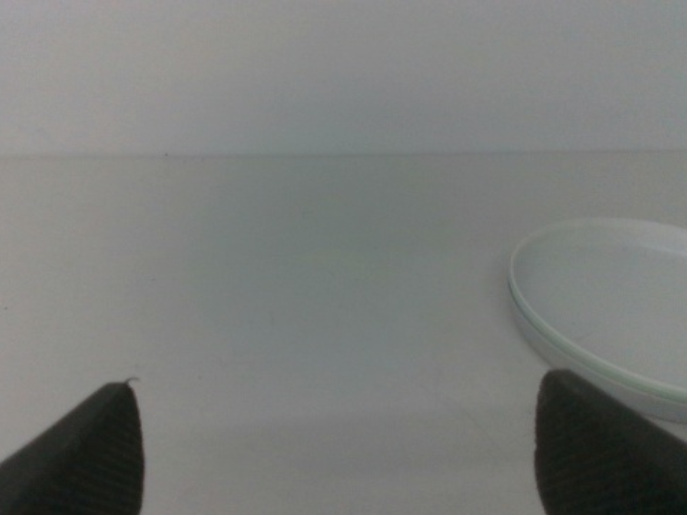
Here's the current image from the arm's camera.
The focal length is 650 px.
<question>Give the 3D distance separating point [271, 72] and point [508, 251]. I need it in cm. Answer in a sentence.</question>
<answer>The distance of point [271, 72] from point [508, 251] is about 26.0 cm.</answer>
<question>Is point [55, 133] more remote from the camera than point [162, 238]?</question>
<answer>Yes</answer>
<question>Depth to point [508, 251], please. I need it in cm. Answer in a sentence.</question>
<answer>The estimated depth of point [508, 251] from the camera is 50.0 cm.</answer>
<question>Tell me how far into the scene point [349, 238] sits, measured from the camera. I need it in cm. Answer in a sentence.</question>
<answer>In camera coordinates, point [349, 238] has a depth of 49.8 cm.</answer>
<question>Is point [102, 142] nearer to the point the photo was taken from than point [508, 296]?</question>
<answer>No</answer>
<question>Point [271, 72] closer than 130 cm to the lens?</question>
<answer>Yes</answer>
